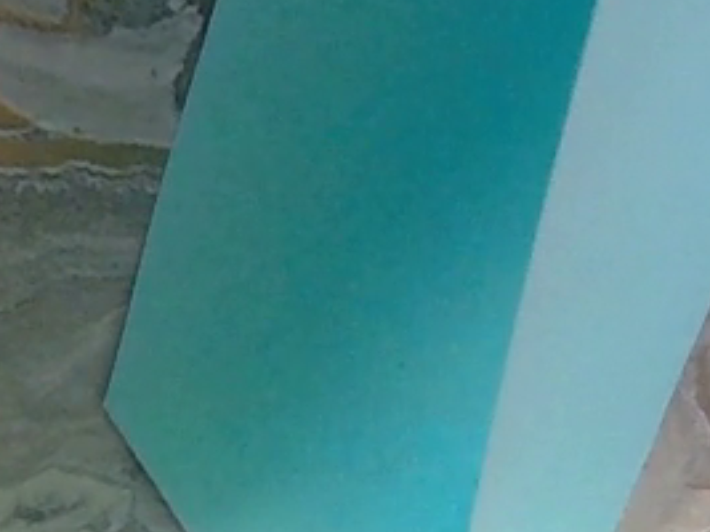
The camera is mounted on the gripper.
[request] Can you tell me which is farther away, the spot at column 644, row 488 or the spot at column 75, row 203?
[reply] The spot at column 644, row 488.
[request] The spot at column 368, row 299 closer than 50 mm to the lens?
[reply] No.
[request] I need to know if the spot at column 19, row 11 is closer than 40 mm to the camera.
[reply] No.
